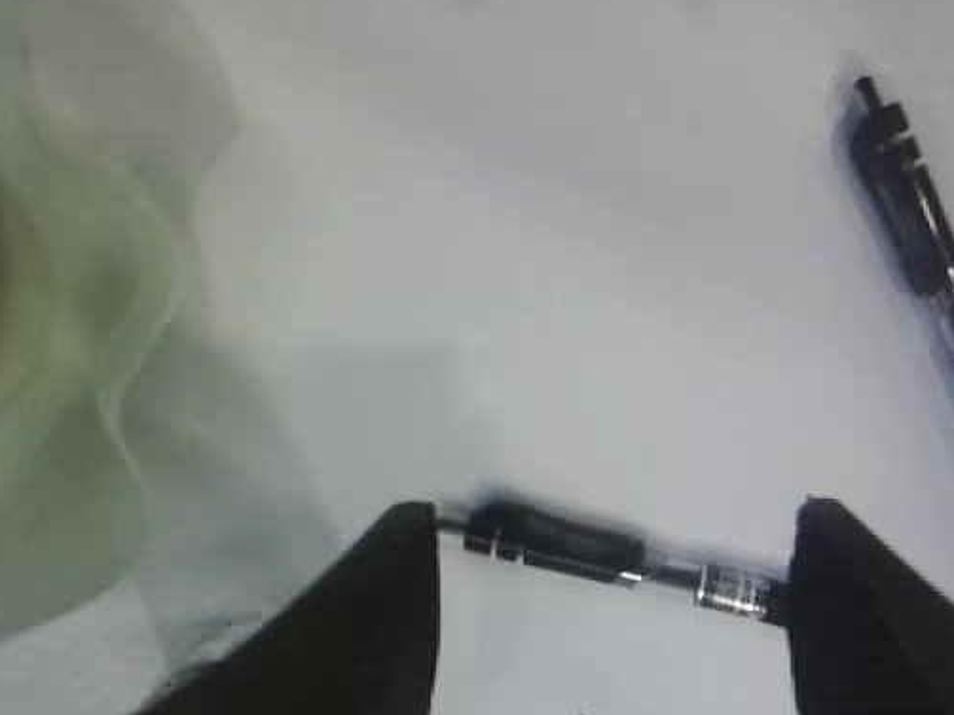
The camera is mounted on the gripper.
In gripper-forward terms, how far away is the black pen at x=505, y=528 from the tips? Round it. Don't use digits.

twelve centimetres

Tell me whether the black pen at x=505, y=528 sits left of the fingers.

yes

